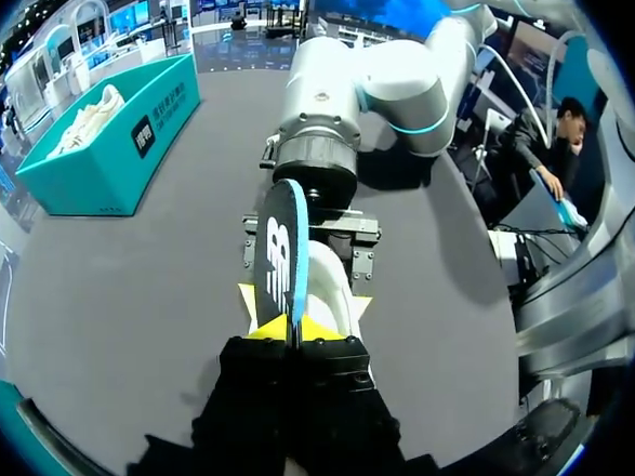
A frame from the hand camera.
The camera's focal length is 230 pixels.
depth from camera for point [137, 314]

20.0 centimetres

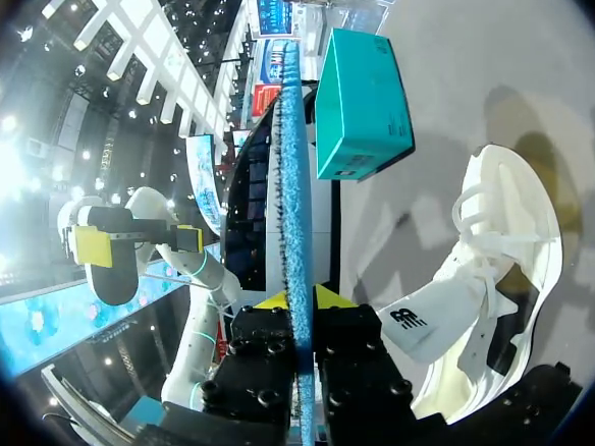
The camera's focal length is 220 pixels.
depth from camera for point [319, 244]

266.7 centimetres

